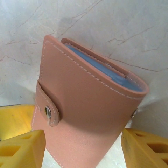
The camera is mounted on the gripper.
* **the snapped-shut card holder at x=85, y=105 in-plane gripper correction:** right by 2 mm and up by 23 mm
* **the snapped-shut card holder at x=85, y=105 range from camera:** 85 mm
